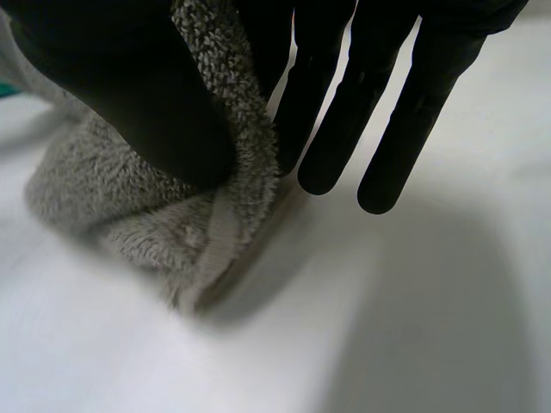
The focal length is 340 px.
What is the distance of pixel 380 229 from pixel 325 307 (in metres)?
0.049

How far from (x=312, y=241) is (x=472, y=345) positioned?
70 mm

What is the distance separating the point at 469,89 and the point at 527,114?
0.068 meters

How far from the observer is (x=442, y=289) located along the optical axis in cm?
12.3

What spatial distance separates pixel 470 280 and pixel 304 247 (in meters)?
0.065

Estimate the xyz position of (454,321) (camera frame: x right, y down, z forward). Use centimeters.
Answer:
(6.1, 3.9, 11.3)

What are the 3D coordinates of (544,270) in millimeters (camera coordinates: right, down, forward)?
(100, 25, 124)

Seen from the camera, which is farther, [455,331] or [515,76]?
[515,76]

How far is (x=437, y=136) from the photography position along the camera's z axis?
0.226 meters

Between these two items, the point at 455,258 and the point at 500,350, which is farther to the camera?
the point at 455,258

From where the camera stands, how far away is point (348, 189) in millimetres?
180

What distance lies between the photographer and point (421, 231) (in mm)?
151

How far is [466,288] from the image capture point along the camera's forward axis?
12.2 centimetres

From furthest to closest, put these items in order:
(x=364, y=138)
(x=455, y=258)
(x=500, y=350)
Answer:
(x=364, y=138)
(x=455, y=258)
(x=500, y=350)

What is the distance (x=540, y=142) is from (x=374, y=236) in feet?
0.444

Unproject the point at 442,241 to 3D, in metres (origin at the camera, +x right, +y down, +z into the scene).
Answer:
(0.072, 0.016, 0.144)

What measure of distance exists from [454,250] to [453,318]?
0.112 feet

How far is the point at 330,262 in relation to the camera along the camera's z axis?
0.465ft

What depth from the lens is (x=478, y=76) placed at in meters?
0.317

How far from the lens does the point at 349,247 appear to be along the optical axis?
14.7 cm

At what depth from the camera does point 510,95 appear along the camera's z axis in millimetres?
268

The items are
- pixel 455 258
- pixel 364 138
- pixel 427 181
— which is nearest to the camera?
pixel 455 258

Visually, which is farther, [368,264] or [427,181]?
[427,181]
